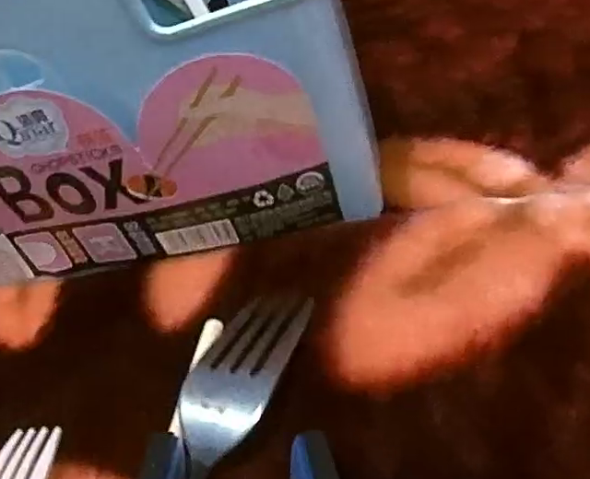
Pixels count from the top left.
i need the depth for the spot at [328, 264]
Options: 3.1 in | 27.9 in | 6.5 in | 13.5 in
6.5 in
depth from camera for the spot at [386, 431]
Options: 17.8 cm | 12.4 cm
12.4 cm
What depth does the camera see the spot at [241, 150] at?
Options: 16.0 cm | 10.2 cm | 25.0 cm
16.0 cm
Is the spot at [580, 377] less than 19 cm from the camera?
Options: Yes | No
Yes
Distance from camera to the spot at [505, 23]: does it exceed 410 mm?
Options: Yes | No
No
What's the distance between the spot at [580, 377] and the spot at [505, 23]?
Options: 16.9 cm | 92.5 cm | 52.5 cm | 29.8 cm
16.9 cm
